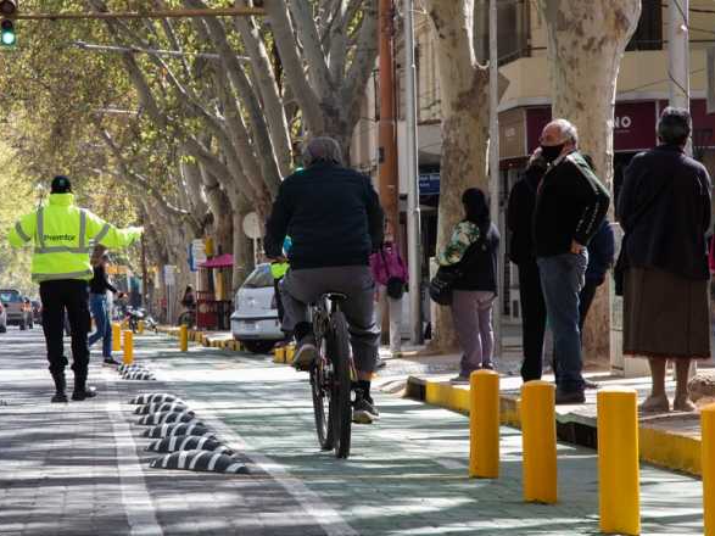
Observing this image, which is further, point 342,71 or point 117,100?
point 117,100

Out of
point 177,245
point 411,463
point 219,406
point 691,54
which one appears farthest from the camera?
point 177,245

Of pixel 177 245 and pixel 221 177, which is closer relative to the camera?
pixel 221 177

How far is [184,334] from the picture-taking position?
35.5m

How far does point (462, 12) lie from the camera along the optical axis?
2449cm

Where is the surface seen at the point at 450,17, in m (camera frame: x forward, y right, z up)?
(24.54, 1.07, 2.90)

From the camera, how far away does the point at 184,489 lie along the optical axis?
9.22 m

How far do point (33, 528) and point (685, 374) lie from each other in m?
5.53

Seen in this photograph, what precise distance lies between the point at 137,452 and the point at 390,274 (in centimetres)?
1449

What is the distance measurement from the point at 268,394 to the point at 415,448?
674 cm

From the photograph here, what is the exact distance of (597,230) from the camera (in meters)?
13.5

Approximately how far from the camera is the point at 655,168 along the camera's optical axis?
1216cm

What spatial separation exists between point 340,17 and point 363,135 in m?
22.3

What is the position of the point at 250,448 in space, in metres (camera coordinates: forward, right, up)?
(11.87, -0.60, -1.01)

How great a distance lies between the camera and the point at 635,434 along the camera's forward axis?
24.5 ft

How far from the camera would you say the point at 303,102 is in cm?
3043

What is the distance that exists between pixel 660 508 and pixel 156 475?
2.44m

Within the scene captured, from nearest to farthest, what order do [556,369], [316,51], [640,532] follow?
[640,532]
[556,369]
[316,51]

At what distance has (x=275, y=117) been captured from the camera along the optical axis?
34764mm

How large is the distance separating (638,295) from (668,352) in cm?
39

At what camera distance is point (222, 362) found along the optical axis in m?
28.2

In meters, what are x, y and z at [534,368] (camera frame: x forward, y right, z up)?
(14.40, 1.20, -0.68)
